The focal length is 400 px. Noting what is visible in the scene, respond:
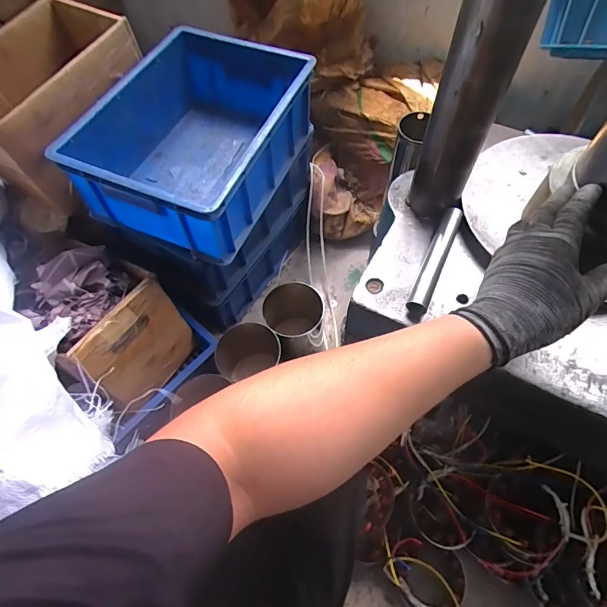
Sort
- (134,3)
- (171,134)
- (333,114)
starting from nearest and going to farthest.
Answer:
(171,134), (333,114), (134,3)

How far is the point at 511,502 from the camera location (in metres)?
0.64

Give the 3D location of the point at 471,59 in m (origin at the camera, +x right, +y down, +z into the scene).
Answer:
(0.150, -0.218, 0.360)

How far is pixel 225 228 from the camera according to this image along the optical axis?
0.64 metres

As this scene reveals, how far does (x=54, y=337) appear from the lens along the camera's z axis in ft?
1.99

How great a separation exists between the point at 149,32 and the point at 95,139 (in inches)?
36.00

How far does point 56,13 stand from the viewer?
0.79 m

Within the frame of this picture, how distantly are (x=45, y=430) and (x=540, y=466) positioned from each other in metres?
0.72

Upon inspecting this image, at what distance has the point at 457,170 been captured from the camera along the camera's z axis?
0.46 metres

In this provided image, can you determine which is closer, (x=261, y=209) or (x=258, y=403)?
(x=258, y=403)

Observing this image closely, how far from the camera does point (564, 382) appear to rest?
421mm

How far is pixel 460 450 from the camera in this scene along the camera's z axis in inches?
28.59

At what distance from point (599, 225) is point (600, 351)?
0.14 meters

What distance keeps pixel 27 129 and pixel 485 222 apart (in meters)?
0.71

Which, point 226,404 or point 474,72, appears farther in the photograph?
point 474,72

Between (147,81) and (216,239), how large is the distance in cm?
37.3

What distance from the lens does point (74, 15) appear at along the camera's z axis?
796mm

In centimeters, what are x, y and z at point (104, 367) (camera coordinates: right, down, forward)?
(-32.5, 10.4, 65.8)

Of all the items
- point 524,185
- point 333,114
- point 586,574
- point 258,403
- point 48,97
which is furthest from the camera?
point 333,114

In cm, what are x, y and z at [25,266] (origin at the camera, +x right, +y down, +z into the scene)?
(-54.7, -7.4, 79.3)

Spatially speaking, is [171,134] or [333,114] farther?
[333,114]

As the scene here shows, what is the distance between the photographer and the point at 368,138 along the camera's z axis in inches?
36.43

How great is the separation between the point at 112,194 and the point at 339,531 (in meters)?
0.58
